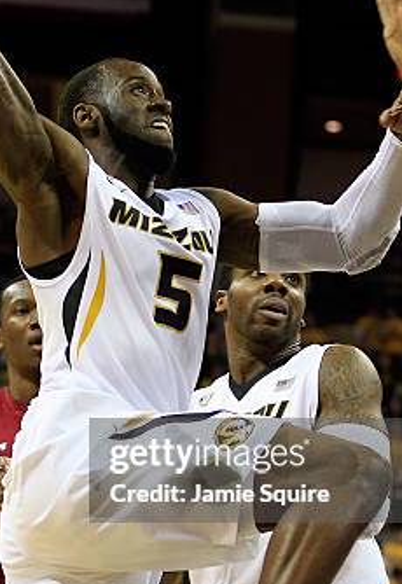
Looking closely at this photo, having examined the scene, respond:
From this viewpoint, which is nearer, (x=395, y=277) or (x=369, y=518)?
(x=369, y=518)

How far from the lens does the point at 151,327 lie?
444cm

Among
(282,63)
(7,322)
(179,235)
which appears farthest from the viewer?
(282,63)

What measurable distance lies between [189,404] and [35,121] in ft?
2.87

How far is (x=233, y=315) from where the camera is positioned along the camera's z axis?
5.90 meters

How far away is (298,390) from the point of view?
5408mm

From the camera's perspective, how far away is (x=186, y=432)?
4012mm

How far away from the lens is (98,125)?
4.81m

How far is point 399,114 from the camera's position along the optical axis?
195 inches

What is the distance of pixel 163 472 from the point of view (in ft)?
13.1

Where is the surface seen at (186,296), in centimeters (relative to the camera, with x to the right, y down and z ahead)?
(-4, 1, 453)

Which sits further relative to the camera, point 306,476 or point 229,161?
point 229,161

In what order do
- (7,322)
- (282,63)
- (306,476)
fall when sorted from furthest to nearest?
(282,63) > (7,322) > (306,476)

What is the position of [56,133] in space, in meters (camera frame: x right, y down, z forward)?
(-0.37, -0.41, 4.42)

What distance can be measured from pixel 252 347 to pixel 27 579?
1672 millimetres

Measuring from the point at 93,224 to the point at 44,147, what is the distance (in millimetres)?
238

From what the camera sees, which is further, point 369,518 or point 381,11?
point 381,11

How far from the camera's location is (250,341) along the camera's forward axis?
5830 millimetres

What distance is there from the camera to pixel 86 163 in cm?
445

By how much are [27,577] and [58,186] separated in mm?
1015

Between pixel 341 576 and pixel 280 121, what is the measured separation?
13.3m

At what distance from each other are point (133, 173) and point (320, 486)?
1.28 meters

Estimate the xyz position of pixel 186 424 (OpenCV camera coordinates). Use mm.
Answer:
(-35, 312, 4032)
